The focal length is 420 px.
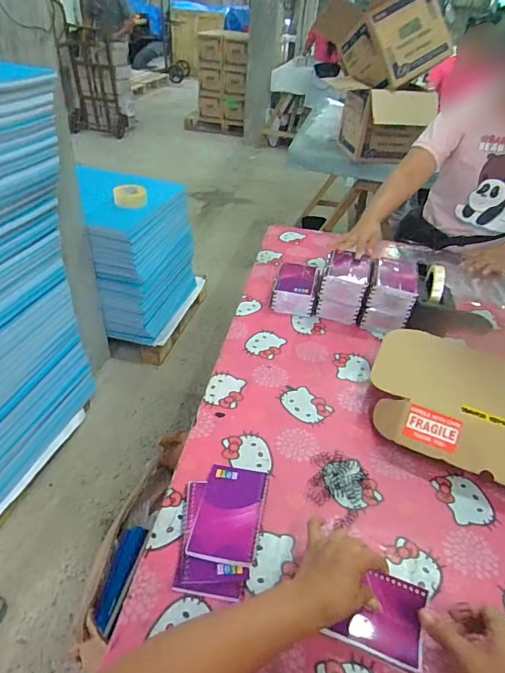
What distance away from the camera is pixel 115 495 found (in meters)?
1.512

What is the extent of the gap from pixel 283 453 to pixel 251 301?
0.427 meters

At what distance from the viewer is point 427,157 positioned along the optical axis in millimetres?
1111

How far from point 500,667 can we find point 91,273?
68.05 inches

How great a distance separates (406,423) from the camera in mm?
646

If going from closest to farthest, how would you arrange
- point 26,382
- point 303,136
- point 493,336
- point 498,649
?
1. point 498,649
2. point 493,336
3. point 26,382
4. point 303,136

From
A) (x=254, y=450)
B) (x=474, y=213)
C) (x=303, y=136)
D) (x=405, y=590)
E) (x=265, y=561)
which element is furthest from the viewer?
(x=303, y=136)

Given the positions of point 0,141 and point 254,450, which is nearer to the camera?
point 254,450

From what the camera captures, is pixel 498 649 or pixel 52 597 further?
pixel 52 597

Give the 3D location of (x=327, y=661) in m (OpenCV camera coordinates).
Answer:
(0.079, 0.345, 0.445)

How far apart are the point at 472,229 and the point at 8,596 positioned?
5.681 feet

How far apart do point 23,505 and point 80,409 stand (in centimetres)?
38.0

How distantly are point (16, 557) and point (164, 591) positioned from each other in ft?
3.542

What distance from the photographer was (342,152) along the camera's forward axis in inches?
84.43

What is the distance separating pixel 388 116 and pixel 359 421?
162.6 cm

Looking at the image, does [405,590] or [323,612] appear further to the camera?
[405,590]

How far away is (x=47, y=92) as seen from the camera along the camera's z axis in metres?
1.009

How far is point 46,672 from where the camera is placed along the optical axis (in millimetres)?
1106

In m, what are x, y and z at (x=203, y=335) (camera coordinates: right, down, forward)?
(-0.259, -0.005, 2.219)

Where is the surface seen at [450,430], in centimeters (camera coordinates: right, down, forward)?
(29.3, 14.0, 62.3)

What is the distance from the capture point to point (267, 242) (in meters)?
1.262

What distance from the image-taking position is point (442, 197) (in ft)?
4.111

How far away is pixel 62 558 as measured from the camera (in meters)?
1.311
